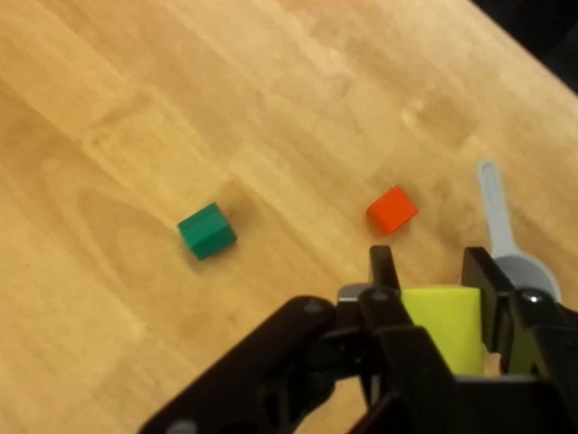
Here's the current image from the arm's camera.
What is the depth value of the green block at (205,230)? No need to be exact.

39 cm

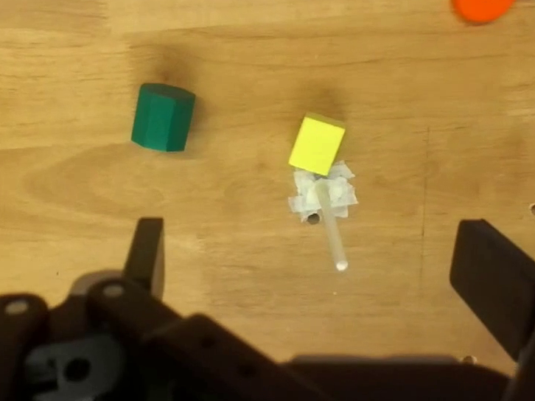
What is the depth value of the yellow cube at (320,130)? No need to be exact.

35 cm

